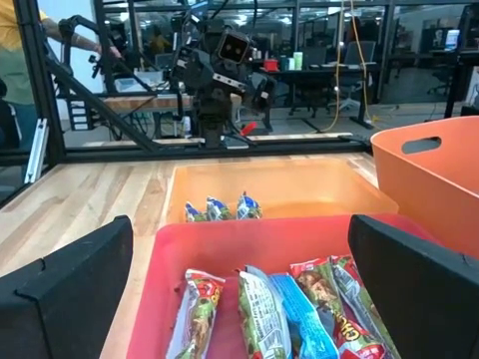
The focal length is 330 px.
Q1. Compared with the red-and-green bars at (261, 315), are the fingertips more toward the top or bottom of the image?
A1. Top

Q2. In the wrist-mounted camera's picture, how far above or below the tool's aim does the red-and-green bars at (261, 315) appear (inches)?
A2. Down by 5.3 in

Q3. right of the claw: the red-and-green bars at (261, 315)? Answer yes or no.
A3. Yes

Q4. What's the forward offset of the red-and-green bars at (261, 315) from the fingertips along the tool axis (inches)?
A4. About 4.2 in

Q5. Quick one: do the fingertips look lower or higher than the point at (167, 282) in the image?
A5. Higher

